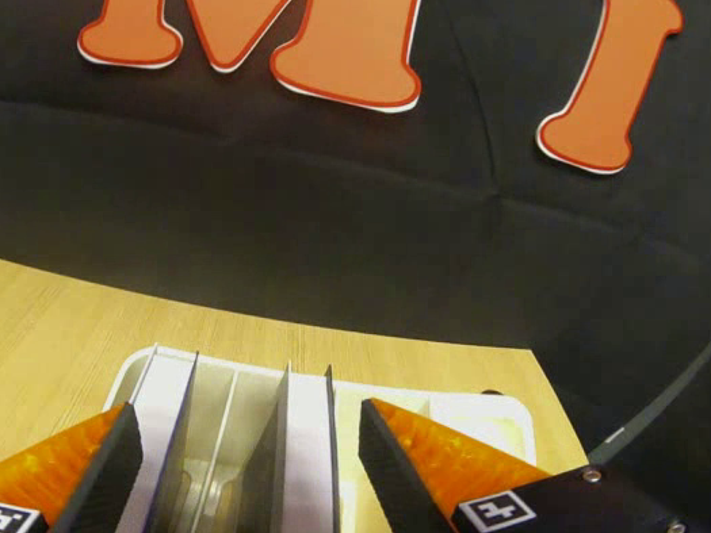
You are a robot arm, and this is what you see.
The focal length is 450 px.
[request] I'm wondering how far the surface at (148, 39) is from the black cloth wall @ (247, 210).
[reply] 245 mm
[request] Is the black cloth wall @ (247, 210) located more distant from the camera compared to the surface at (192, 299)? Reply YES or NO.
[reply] NO
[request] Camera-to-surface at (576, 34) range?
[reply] 344 mm
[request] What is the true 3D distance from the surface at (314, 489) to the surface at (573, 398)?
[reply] 825 mm
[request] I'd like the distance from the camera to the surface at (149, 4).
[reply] 305 mm
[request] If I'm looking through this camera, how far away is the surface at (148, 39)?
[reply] 332 mm
